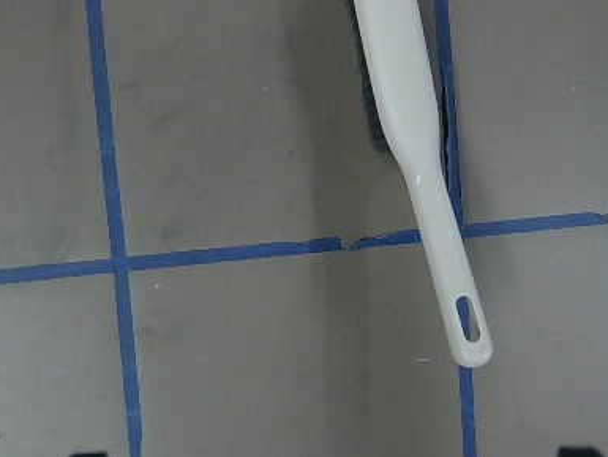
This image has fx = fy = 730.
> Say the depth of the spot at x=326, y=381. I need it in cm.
52 centimetres
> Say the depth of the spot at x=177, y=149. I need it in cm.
49 centimetres
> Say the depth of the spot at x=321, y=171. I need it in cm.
51 centimetres
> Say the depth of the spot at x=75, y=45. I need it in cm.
47 centimetres
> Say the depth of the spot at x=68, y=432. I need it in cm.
50 centimetres
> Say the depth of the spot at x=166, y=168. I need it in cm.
49 centimetres
